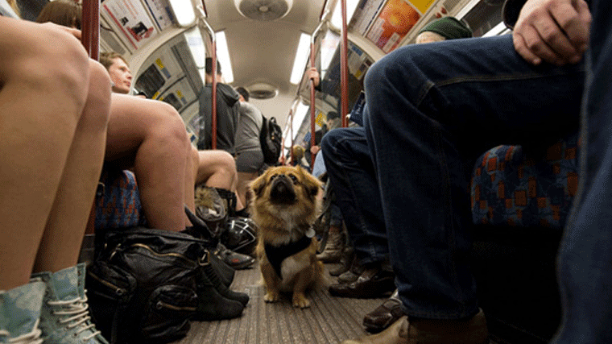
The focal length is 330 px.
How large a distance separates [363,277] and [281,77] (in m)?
6.43

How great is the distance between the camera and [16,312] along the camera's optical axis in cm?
53

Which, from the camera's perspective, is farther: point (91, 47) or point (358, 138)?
point (358, 138)

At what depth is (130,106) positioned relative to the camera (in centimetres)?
117

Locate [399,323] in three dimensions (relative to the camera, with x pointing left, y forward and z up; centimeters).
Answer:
(-22, 78, -35)

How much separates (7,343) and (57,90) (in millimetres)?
427

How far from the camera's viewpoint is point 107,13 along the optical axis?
3.44 metres

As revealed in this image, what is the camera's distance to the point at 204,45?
4961 millimetres

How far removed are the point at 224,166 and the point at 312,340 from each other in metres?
2.02

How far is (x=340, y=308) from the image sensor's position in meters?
1.39

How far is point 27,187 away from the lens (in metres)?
0.55

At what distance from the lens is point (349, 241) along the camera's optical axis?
6.61 feet

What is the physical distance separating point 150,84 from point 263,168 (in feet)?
6.78

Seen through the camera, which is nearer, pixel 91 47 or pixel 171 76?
pixel 91 47

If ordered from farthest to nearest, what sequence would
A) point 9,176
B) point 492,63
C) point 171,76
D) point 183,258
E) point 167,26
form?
point 171,76
point 167,26
point 183,258
point 492,63
point 9,176

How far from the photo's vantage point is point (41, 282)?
1.91 feet

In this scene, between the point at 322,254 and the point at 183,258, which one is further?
the point at 322,254

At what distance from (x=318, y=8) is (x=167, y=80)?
2.54 m

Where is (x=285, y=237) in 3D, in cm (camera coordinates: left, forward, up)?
(11, 185, -36)

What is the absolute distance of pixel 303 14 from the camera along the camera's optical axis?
5.07m

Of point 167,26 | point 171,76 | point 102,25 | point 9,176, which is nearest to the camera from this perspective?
point 9,176

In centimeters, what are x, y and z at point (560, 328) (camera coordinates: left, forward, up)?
(-20, 26, -12)

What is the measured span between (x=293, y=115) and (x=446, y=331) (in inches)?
309
